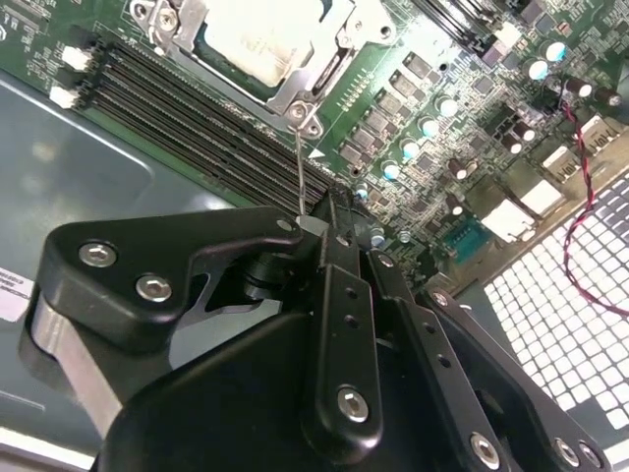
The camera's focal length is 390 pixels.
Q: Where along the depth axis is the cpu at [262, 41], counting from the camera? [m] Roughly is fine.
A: 0.17
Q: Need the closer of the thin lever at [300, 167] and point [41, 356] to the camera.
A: point [41, 356]
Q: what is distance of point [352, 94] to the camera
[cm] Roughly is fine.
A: 19
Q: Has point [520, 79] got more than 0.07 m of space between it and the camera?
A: yes
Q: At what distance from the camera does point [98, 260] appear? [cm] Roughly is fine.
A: 7
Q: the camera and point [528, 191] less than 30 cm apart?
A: yes
